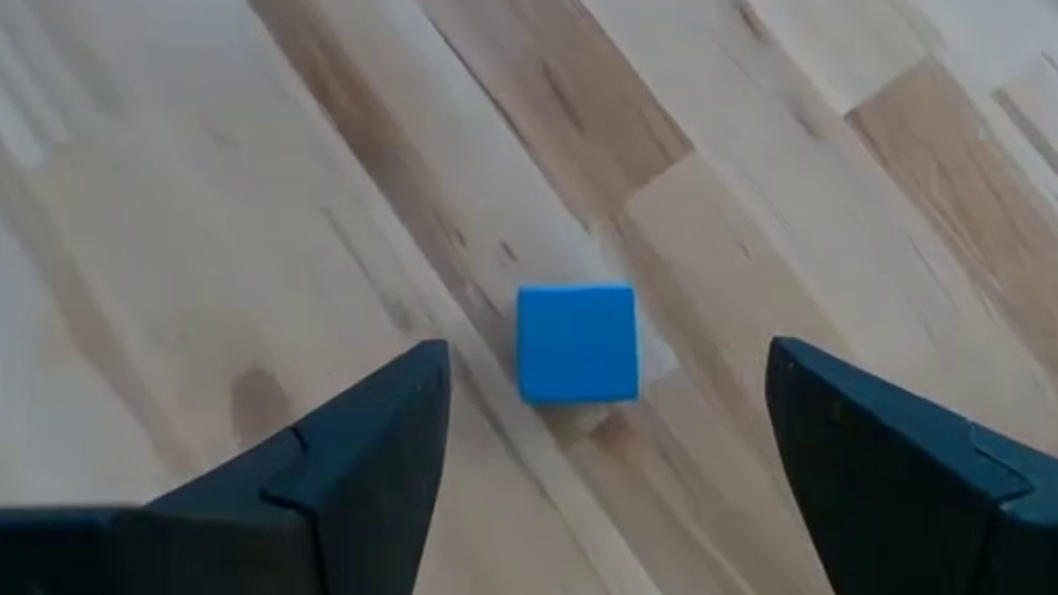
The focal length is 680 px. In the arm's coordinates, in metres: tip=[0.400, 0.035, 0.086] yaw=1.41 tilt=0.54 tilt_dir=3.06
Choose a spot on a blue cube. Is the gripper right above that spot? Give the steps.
Blue cube: at (579, 344)
Where the gripper would land: (605, 370)
Offset right in the image ≈ -0.006 m
Offset up in the image ≈ 0.006 m
Image right, in the arm's axes = (cos(yaw), sin(yaw)) = (cos(1.41), sin(1.41)) = (0.160, 0.987)
Image up, in the arm's axes = (-sin(yaw), cos(yaw)) = (-0.987, 0.160)
Move = offset right * image right + offset up * image up = -0.006 * (0.160, 0.987) + 0.006 * (-0.987, 0.160) = (-0.007, -0.005) m
Target = tip + move = (0.400, 0.035) + (-0.007, -0.005) = (0.393, 0.030) m
Distance to move = sqrt((-0.007)^2 + (-0.005)^2) = 0.009 m
Lined up (within 0.02 m)? 0.009 < 0.02, so yes
